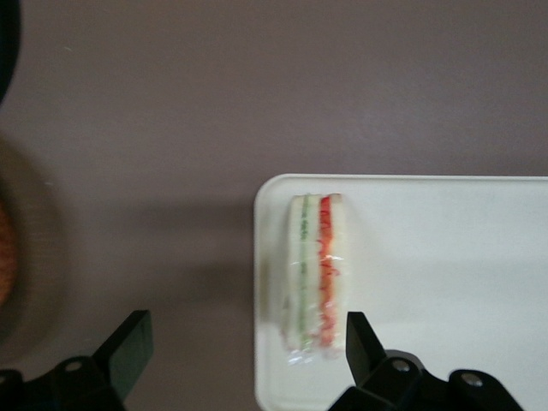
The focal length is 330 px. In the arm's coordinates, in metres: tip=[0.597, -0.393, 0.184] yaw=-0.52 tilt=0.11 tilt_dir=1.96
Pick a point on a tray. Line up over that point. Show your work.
Tray: at (449, 250)
Where the gripper would land: (279, 243)
Gap right in the image ≈ 0.171 m
Gap up in the image ≈ -0.007 m
Image right, in the arm's axes = (cos(yaw), sin(yaw)) = (cos(-0.52), sin(-0.52)) = (0.868, -0.497)
Image up, in the arm's axes = (-sin(yaw), cos(yaw)) = (0.497, 0.868)
Move = gap right × image right + gap up × image up = 0.171 × (0.868, -0.497) + (-0.007) × (0.497, 0.868) = (0.145, -0.091) m
Goal = tip + move = (0.597, -0.393) + (0.145, -0.091) = (0.742, -0.484) m
Length of the move = √(0.145² + (-0.091)²) = 0.171 m
Lined up before moving (within 0.02 m)? 0.171 ≥ 0.02, so no
